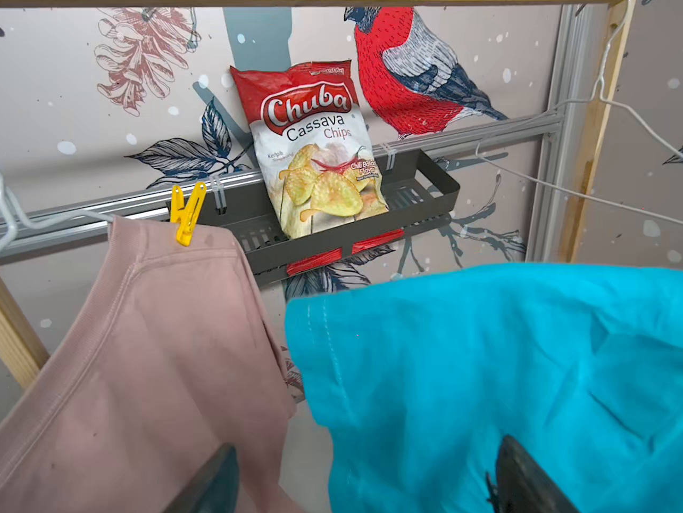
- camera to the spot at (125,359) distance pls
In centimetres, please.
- 24.2 cm
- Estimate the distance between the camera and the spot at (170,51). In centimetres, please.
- 46.7 cm
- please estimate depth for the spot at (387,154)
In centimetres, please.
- 58.3 cm
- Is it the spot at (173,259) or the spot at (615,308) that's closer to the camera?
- The spot at (615,308)
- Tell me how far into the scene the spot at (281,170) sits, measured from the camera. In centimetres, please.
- 47.7 cm
